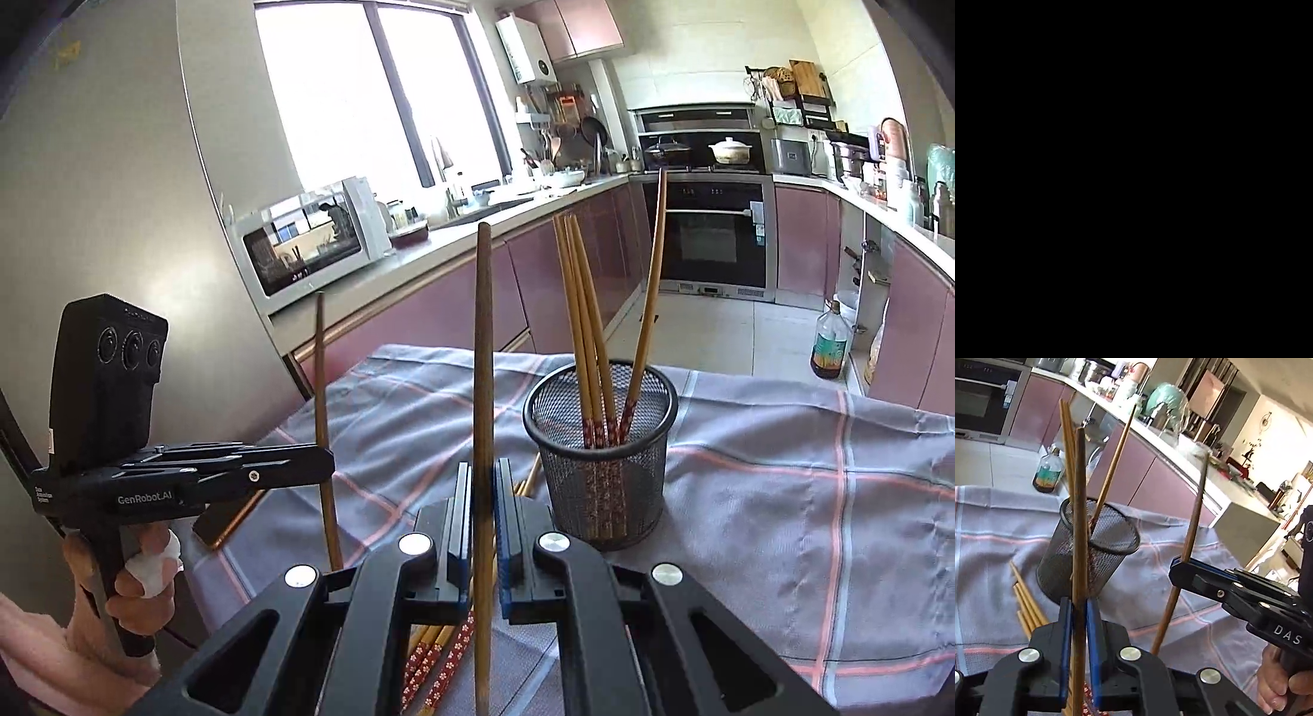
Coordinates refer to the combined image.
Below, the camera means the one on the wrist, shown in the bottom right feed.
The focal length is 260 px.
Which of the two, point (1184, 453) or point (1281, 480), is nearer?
point (1184, 453)

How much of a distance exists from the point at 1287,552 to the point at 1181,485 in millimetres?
4124

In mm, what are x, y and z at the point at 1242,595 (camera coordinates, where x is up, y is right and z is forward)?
(-38, 75, 162)

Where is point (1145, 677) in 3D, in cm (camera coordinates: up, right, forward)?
(-4.2, 0.5, 7.0)

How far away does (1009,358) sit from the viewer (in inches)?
66.72

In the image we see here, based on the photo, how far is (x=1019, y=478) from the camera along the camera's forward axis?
1808 millimetres

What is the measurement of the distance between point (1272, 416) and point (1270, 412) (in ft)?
0.295

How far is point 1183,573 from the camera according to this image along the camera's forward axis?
18.3 centimetres

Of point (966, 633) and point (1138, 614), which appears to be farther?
point (1138, 614)

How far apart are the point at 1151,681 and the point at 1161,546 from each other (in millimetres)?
418

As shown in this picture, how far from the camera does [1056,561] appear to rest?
257 mm

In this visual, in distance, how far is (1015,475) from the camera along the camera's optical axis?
5.981 ft

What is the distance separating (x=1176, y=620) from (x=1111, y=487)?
1.099 m

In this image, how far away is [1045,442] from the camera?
89.38 inches

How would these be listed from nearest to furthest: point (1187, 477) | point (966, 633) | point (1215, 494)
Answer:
point (966, 633) → point (1215, 494) → point (1187, 477)

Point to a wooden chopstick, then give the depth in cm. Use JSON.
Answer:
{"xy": [1081, 518], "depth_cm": 11.0}

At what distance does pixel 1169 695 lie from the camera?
63mm

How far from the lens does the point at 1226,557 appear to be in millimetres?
632
